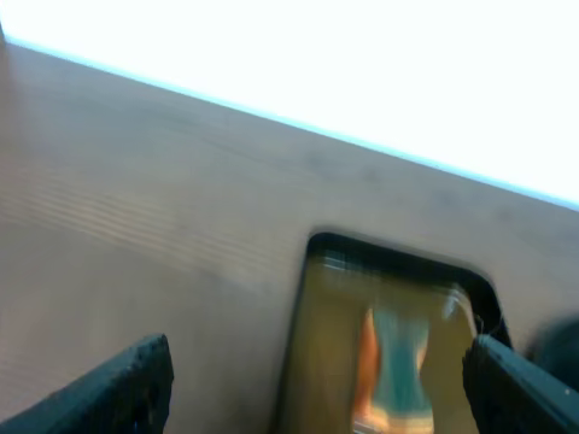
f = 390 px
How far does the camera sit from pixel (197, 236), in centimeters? approx. 39.2 centimeters
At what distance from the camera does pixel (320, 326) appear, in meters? approx. 0.333 meters
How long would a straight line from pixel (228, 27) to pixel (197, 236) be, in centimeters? approx. 33.5 centimeters
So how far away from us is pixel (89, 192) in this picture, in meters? approx. 0.411 meters
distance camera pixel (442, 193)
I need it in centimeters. approx. 55.7 centimeters
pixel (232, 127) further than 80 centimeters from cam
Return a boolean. false
